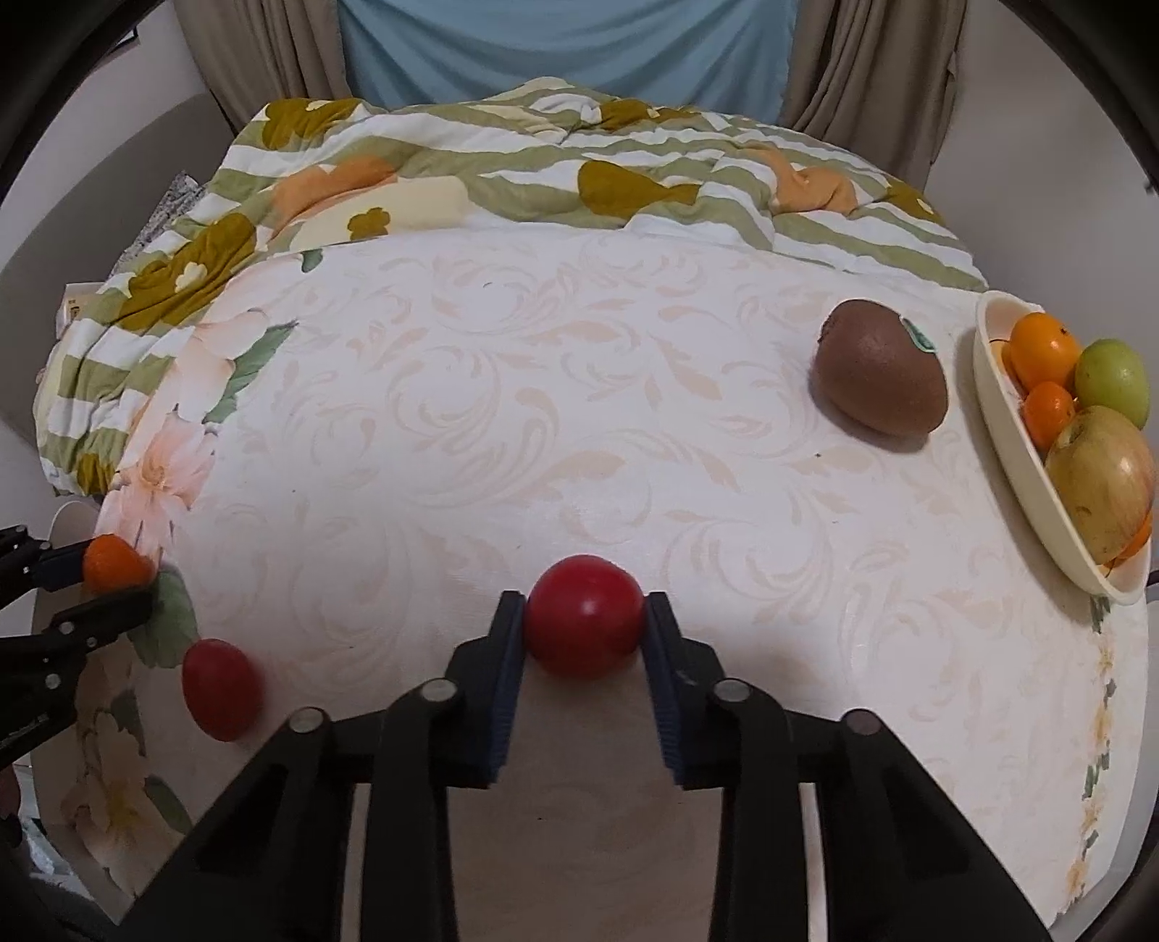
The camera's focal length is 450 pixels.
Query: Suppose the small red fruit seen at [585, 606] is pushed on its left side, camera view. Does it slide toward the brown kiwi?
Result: yes
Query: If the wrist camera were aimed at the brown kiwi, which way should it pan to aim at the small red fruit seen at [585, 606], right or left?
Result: left
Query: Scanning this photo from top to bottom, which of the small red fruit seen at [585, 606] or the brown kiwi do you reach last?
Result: the small red fruit
